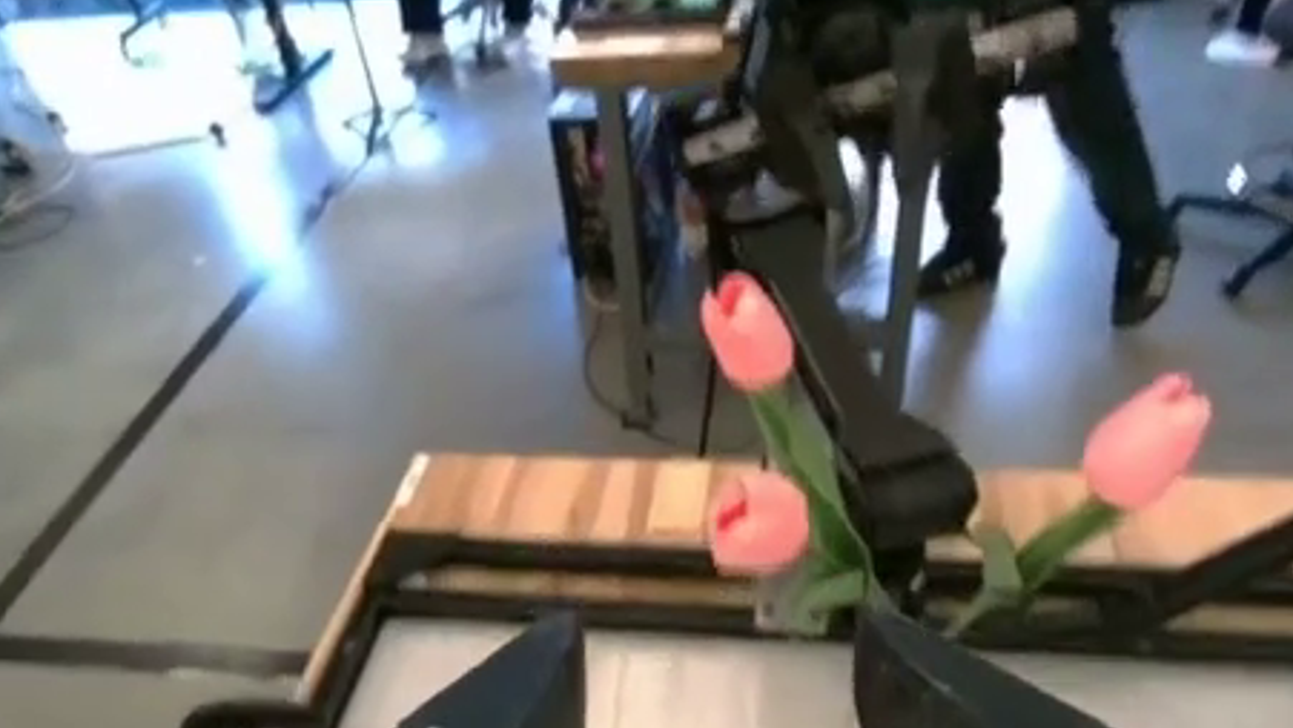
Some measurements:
Let's figure out how wide the flower at (x=761, y=505) is. Reply in plain English.
Edge to edge, the flower at (x=761, y=505) spans 3.3 cm.

How far is the flower at (x=761, y=505) from where the picture was taken? Reply in plain English.
The image puts the flower at (x=761, y=505) at a depth of 30.4 cm.

Tell me the width of the pink tulip at (x=1145, y=439) in the real world. Reply in plain English.
A grasp on the pink tulip at (x=1145, y=439) requires a jaw opening of about 2.9 cm.

What's the biggest dimension of the pink tulip at (x=1145, y=439)? Reply in plain English.
The true length of the pink tulip at (x=1145, y=439), not its pixel size, is 4.5 cm.

How far is the flower at (x=761, y=505) to the pink tulip at (x=1145, y=439)? Reply in plain English.
A straight line from the flower at (x=761, y=505) to the pink tulip at (x=1145, y=439) would be 12.7 cm long.

